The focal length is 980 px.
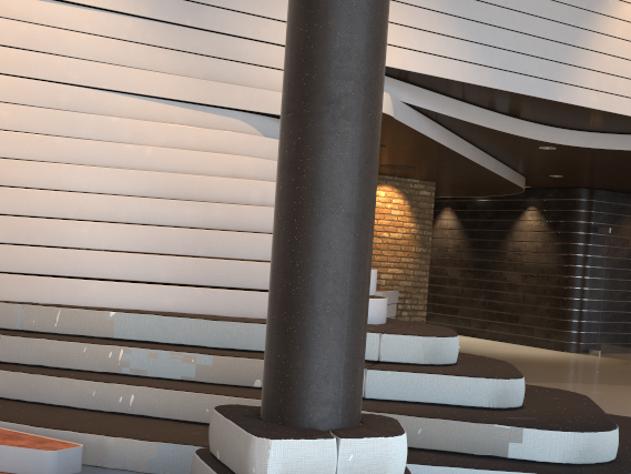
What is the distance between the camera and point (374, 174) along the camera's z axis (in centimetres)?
358

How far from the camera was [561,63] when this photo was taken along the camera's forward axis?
908 cm

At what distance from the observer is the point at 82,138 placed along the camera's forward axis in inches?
257

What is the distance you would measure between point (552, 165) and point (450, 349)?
7.92 m

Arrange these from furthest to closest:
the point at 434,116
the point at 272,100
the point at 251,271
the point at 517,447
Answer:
the point at 434,116 → the point at 272,100 → the point at 251,271 → the point at 517,447

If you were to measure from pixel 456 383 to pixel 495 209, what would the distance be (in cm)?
1259

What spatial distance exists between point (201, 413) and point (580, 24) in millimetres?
5831

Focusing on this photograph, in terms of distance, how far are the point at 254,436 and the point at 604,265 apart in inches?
533

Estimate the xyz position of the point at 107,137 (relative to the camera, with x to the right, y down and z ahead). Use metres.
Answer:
(-1.40, -0.67, 6.60)

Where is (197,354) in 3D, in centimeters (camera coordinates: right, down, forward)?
(-66, 67, 551)

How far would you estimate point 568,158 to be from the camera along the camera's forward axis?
1201 cm

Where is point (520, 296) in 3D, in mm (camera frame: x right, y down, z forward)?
(3544, 1037, 16834)

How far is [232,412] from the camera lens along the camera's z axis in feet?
12.0

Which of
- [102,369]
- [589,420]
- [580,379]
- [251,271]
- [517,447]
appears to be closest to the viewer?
[517,447]

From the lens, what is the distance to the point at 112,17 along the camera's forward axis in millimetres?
6739

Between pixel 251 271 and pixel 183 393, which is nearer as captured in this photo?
pixel 183 393

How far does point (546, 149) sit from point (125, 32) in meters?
5.99

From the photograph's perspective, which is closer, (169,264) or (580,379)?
(169,264)

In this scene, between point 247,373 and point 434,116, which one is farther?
point 434,116

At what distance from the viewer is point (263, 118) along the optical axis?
24.2 ft

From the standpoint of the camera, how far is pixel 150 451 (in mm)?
4730

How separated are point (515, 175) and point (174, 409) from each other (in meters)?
9.57

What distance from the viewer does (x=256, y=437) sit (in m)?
3.24
